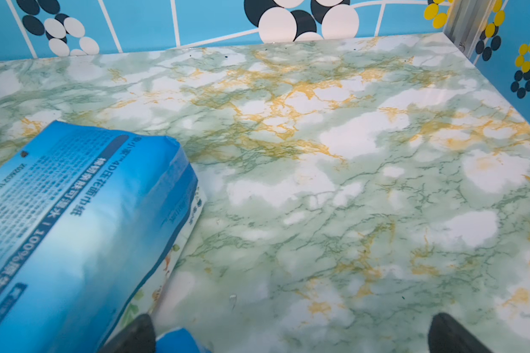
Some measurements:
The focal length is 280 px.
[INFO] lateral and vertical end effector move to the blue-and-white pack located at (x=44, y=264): left: 3.9 inches, up: 0.1 inches
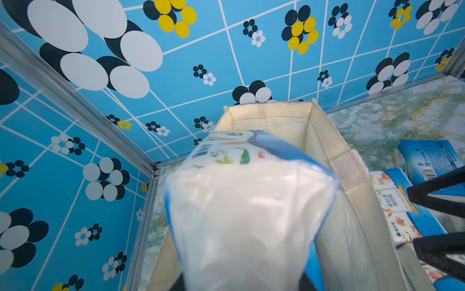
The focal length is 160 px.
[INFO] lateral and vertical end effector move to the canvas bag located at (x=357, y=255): right: 4.9 inches, down: 3.7 inches
